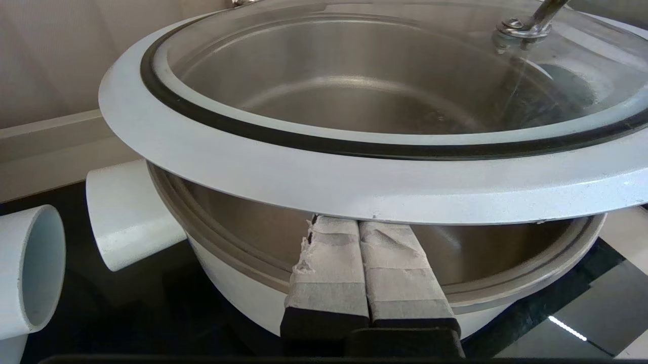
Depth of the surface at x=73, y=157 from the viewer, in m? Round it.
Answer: ~0.36 meters
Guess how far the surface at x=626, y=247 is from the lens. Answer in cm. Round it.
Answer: ~31 centimeters
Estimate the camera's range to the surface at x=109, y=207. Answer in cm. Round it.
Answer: ~19 centimeters
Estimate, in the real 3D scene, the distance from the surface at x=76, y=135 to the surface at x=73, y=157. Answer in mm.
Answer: ~25 millimeters
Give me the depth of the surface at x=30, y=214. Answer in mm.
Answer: ~189 millimeters
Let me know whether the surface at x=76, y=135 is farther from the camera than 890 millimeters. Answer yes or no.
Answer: no
